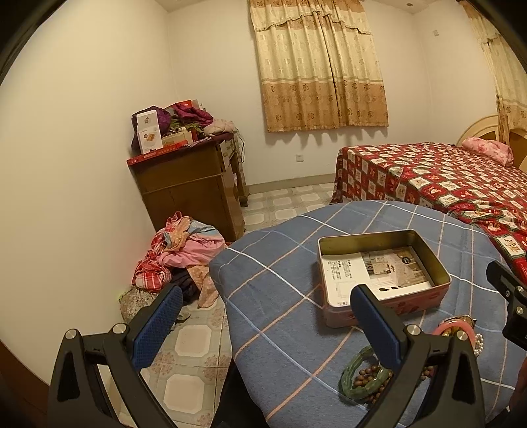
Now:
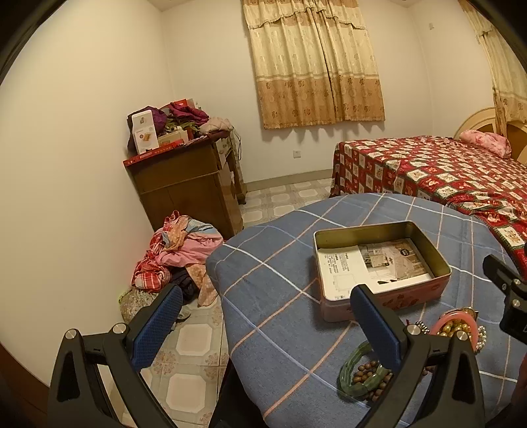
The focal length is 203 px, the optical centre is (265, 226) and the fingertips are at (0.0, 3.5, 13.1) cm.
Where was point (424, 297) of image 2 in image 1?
[424, 305]
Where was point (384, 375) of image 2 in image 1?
[384, 380]
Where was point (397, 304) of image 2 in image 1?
[397, 311]
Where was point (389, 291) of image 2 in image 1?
[390, 299]
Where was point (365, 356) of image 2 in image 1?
[366, 361]
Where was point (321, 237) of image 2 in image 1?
[324, 244]
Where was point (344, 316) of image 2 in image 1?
[346, 322]
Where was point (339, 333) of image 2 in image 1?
[341, 339]
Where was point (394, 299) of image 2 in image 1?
[395, 306]
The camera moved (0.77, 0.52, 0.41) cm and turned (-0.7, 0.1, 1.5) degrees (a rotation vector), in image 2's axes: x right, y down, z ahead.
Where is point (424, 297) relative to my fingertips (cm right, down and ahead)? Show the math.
Same point in image 1: (424, 305)
Lens distortion: too large to triangulate
Estimated depth ≈ 20.4 cm
Right of the camera ≈ 22.1 cm
Down from the camera ≈ 9.8 cm
From the fingertips = (right, down, depth) - fingertips = (22.1, 9.8, 20.4) - (0.0, 3.5, 13.1) = (22.1, 6.3, 7.3) cm
Would the fingertips close on that exact spot? no
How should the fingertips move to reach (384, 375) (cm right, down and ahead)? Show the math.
Same point in image 1: (384, 380)
Lens distortion: too large to triangulate
Estimated depth ≈ 14.1 cm
Right of the camera ≈ 12.5 cm
Down from the camera ≈ 15.7 cm
From the fingertips = (right, down, depth) - fingertips = (12.5, 15.7, 14.1) - (0.0, 3.5, 13.1) = (12.5, 12.2, 1.0) cm
Would the fingertips close on that exact spot? no
